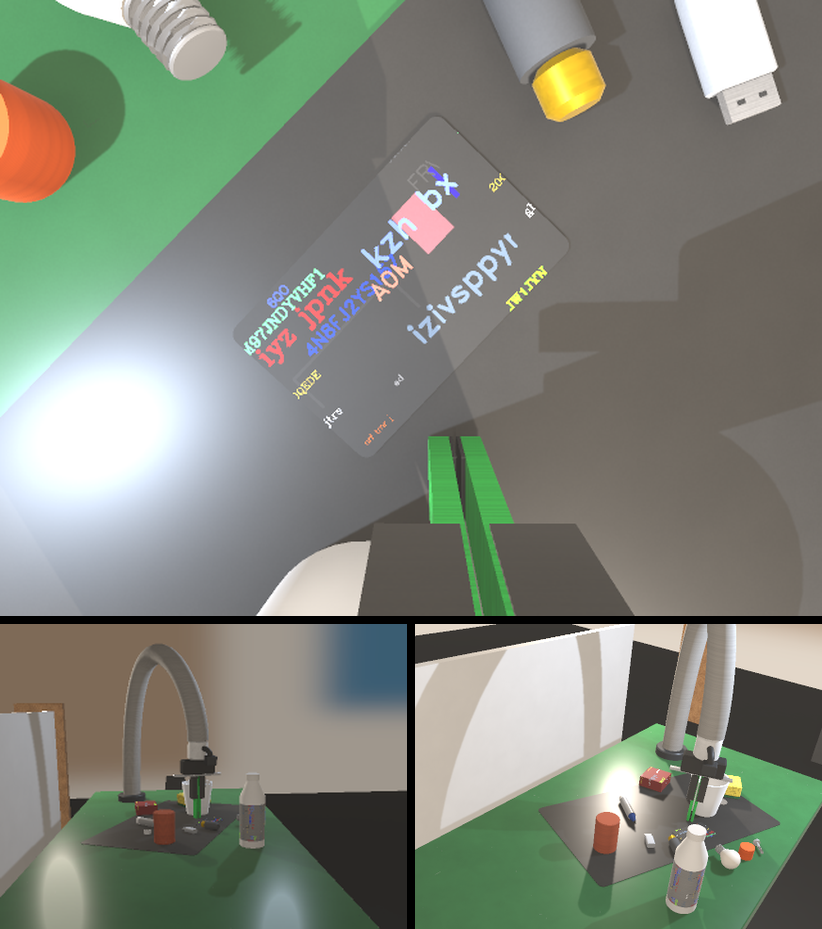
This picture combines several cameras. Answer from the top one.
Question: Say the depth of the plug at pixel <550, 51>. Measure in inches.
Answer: Maybe 4.9 inches.

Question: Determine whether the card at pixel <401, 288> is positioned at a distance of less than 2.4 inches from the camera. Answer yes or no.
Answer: no

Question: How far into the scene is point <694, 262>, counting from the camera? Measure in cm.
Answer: That's 14.7 centimeters.

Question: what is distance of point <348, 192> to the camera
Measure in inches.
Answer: Point <348, 192> sits about 5.7 inches away.

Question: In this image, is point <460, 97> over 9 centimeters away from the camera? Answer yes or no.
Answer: yes

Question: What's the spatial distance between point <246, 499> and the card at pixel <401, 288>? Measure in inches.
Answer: About 3.0 inches apart.

